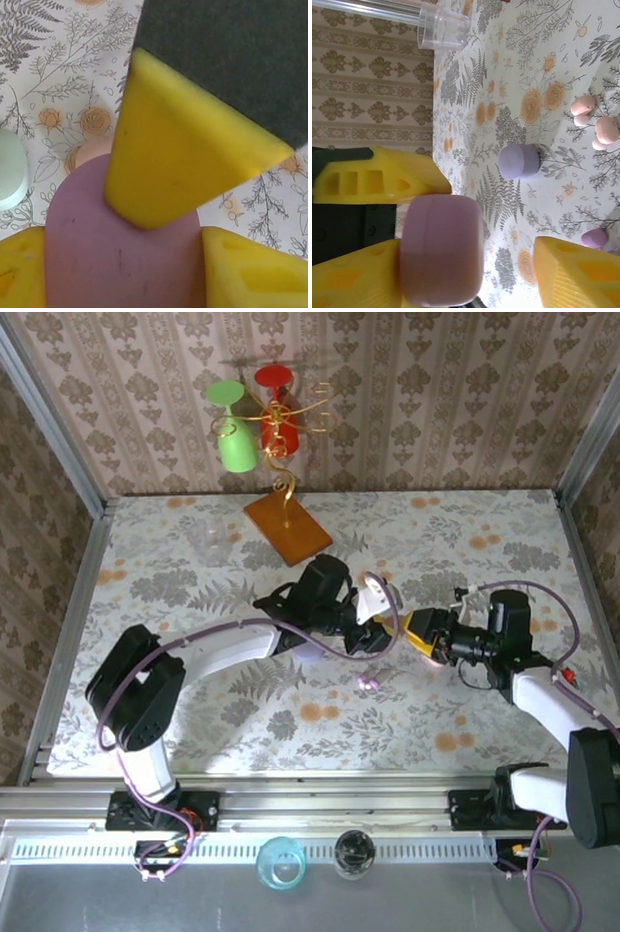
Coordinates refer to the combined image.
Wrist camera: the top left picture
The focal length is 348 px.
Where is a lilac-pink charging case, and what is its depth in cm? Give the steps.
Pixel: (123, 270)
Edges: (44, 236), (200, 236)
Size in the image = 200 - 44 = 156 px
Real size: about 3.8 cm
Distance from the camera = focal length * real size / size in the image = 348 * 3.8 / 156 = 8.5 cm
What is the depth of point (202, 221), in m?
0.252
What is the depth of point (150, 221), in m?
0.082
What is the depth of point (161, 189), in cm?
7.5
